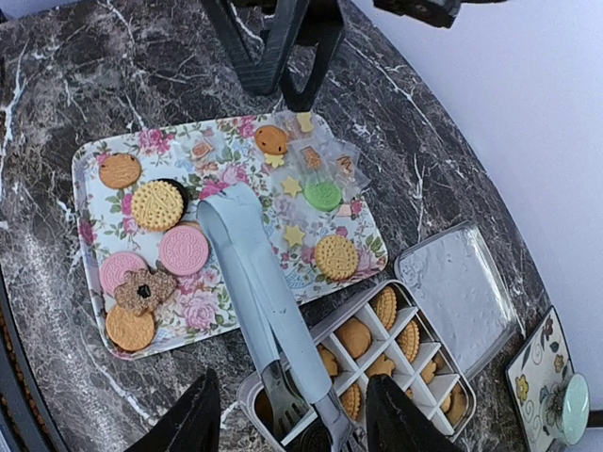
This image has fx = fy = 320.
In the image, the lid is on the right.
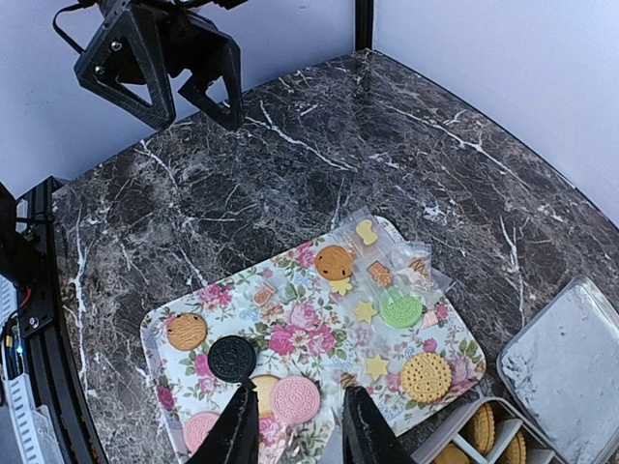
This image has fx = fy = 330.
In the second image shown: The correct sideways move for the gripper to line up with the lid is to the right.
